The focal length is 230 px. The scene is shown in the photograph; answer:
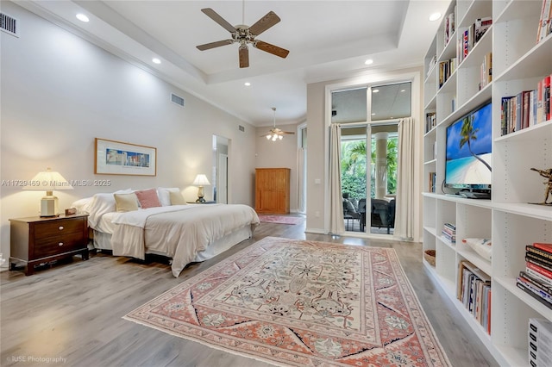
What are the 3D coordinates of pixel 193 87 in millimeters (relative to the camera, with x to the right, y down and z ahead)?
(-1898, -2216, 5332)

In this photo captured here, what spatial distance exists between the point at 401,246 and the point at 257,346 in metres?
3.25

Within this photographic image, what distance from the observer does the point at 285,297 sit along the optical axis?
82.4 inches

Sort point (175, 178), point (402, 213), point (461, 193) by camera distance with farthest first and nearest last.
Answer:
point (175, 178), point (402, 213), point (461, 193)

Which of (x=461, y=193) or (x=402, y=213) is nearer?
(x=461, y=193)

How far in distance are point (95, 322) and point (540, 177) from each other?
3098 millimetres

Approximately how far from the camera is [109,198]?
3490 millimetres

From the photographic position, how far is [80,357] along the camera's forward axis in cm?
136

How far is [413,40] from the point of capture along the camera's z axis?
138 inches

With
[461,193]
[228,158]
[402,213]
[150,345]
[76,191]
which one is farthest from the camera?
[228,158]

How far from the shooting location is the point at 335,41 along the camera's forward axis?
3.94 m

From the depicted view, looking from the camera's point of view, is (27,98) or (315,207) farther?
(315,207)

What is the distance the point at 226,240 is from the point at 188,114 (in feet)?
11.2

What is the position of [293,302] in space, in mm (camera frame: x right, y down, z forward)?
(153, 1036, 2006)

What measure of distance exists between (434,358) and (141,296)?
2.29 metres

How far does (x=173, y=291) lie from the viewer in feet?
7.21

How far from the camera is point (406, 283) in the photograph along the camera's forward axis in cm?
242

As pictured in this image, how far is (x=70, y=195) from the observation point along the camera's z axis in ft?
10.9

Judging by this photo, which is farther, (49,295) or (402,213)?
(402,213)

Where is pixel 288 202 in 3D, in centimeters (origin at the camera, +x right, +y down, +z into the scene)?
(44, 68, 816)

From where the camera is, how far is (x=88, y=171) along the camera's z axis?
11.6 ft

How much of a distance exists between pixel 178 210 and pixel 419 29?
4.32m

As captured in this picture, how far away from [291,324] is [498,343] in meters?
1.26
